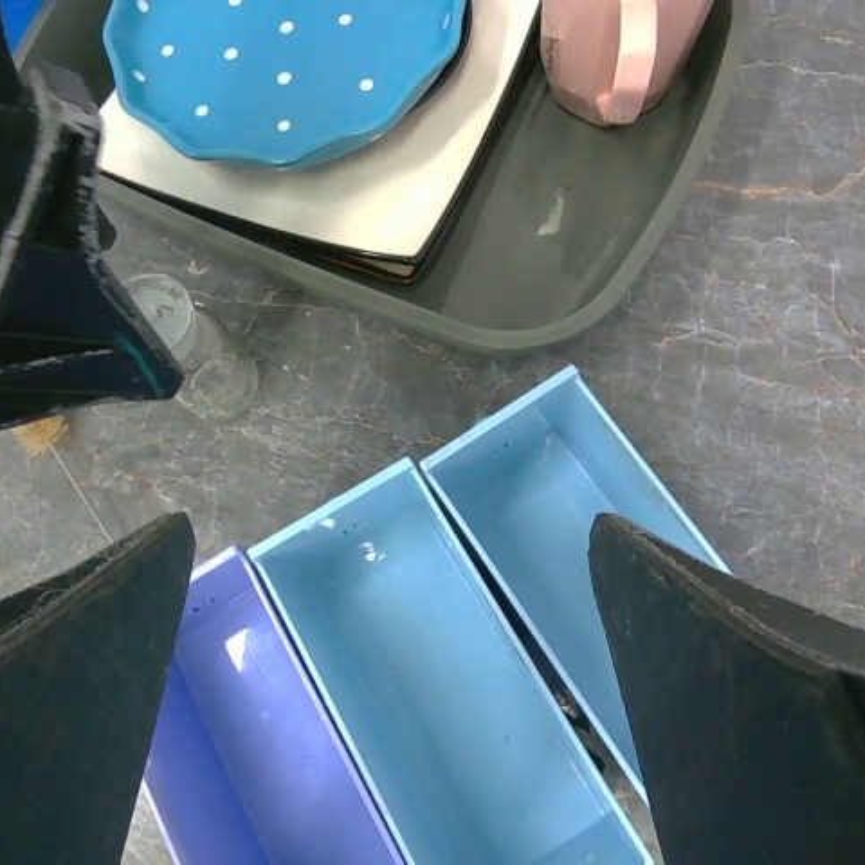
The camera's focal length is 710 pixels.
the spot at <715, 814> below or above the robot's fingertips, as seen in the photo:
Below.
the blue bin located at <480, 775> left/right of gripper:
Right.
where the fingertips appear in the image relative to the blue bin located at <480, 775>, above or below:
Above.
